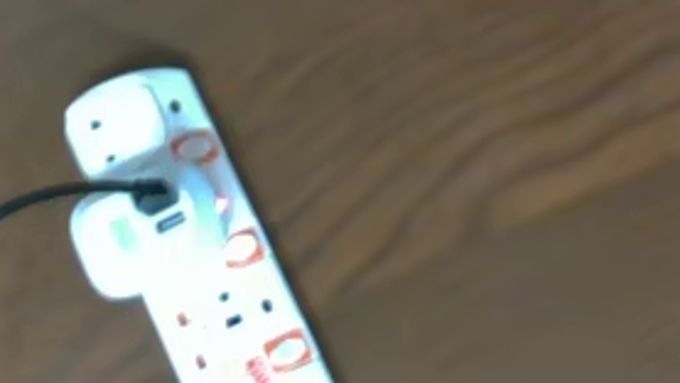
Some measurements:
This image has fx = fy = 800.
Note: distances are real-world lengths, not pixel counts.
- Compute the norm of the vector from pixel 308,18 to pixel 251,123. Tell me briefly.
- I'd say 6.3 cm.
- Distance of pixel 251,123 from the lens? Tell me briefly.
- Close to 42.6 cm.
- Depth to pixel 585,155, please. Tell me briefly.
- Its depth is about 43.1 cm.
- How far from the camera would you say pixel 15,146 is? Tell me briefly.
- Estimated at 41.7 cm.
